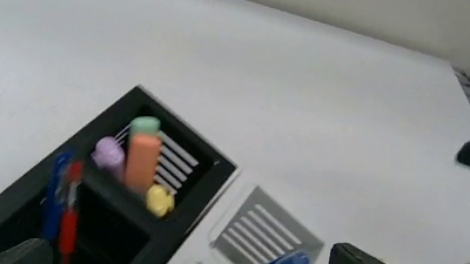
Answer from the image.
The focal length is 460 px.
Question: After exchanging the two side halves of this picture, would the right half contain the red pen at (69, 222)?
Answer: yes

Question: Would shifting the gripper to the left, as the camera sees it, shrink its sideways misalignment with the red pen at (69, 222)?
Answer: yes

